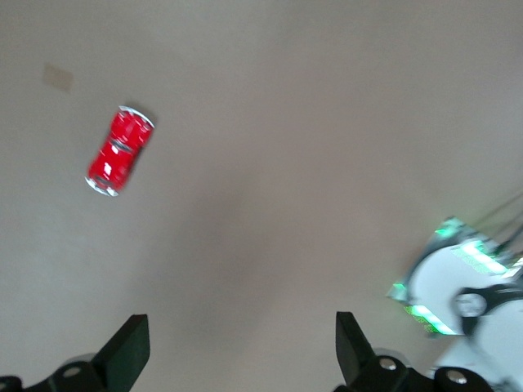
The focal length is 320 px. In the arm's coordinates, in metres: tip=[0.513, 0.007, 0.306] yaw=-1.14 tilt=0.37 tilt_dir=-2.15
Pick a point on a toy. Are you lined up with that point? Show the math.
Toy: at (121, 150)
Spot straight below the gripper: (212, 160)
Gap right in the image ≈ -0.111 m
Gap up in the image ≈ 0.028 m
Image right, in the arm's axes = (cos(yaw), sin(yaw)) = (cos(-1.14), sin(-1.14)) = (0.418, -0.909)
Image up, in the arm's axes = (-sin(yaw), cos(yaw)) = (0.909, 0.418)
Move = gap right × image right + gap up × image up = -0.111 × (0.418, -0.909) + 0.028 × (0.909, 0.418) = (-0.021, 0.113) m
Target = tip + move = (0.513, 0.007) + (-0.021, 0.113) = (0.492, 0.120) m
Length of the move = √((-0.021)² + 0.113²) = 0.115 m
Lined up (within 0.02 m)? 0.115 ≥ 0.02, so no
